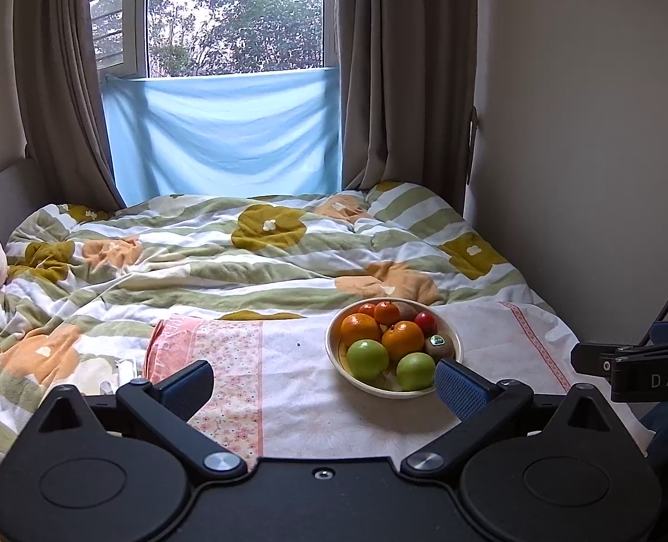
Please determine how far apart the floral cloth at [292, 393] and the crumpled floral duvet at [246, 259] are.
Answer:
I'd say 65.0 cm.
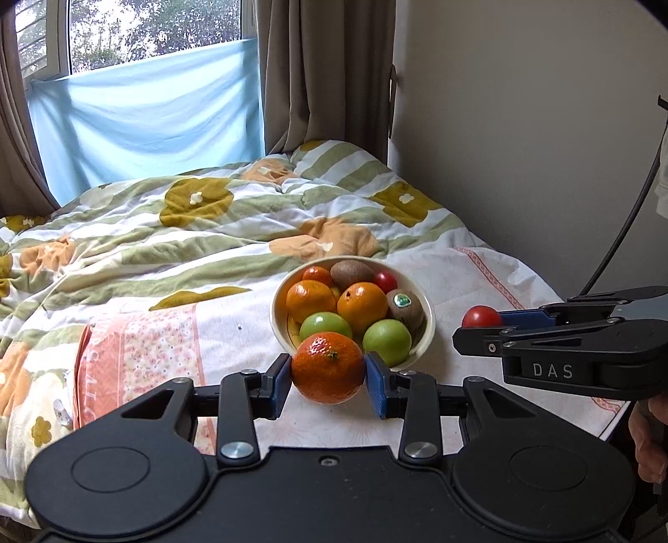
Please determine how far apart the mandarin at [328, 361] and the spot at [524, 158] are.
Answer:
I'd say 101.0 cm.
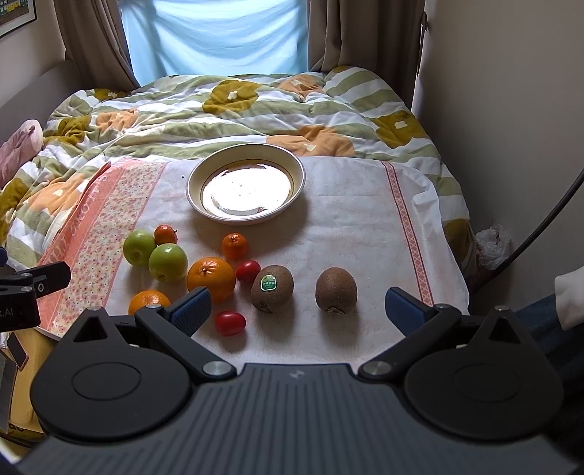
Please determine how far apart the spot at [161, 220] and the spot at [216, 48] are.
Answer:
I'd say 143.0 cm.
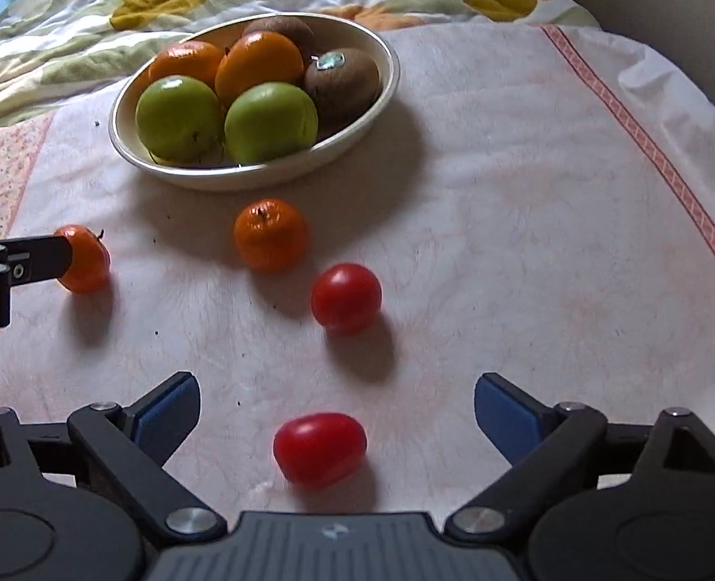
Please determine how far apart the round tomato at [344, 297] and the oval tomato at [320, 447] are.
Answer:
I'd say 6.7 cm.
